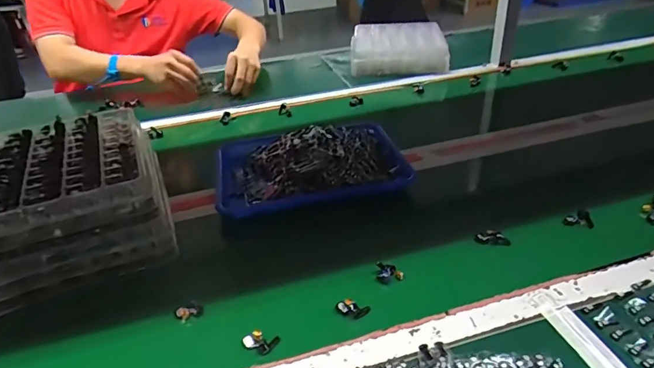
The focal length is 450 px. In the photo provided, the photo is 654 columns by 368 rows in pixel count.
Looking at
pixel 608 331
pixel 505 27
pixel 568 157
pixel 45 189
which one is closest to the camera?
pixel 608 331

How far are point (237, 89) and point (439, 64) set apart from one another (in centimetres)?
51.7

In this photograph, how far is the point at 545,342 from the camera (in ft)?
1.670

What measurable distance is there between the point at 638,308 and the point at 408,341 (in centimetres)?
27.7

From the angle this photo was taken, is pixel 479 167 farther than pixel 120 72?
Yes

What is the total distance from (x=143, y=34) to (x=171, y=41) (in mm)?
78

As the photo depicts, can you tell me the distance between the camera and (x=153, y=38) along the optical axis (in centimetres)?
131.5

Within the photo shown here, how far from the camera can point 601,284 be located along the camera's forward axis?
570 mm

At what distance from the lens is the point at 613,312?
0.525 meters

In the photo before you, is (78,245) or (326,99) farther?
(326,99)

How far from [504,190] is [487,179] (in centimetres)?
6.1

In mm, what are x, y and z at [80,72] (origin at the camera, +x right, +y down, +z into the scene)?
(-632, -286, 1148)

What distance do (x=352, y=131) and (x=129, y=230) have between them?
428 mm

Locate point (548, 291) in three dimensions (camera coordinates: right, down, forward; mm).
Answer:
(277, 135, 562)

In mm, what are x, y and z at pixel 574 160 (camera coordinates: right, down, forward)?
(561, -54, 1021)

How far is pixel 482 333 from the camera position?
1.706ft

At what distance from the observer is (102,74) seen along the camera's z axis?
1145 mm

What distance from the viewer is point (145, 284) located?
0.727 m

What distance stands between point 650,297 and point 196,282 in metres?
0.640

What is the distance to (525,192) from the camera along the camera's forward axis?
1.321 m

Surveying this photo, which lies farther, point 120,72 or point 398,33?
point 398,33

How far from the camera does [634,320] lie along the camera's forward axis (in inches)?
20.31

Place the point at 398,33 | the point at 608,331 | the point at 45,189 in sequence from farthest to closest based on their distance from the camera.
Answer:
the point at 398,33 → the point at 45,189 → the point at 608,331
